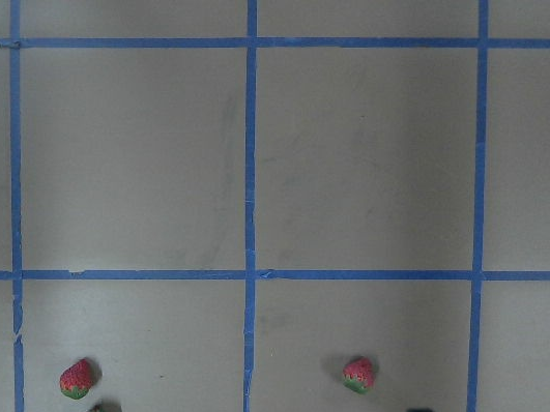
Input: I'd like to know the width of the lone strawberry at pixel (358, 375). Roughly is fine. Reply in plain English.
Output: From the image, the width of the lone strawberry at pixel (358, 375) is estimated at 3 cm.
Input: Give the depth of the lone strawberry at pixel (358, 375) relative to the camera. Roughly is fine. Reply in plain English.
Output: The distance from the camera to the lone strawberry at pixel (358, 375) is 48 cm.
